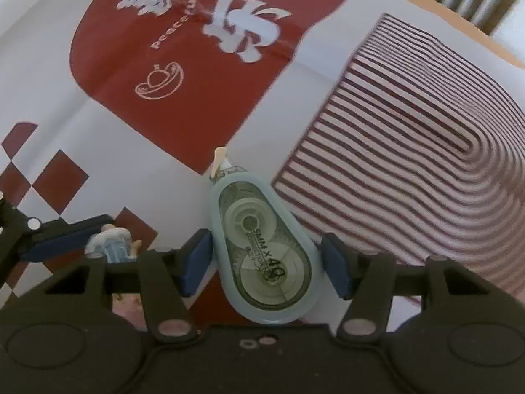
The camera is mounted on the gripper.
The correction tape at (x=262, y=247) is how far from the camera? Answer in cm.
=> 12.9
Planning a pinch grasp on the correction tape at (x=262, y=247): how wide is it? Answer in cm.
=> 3.7
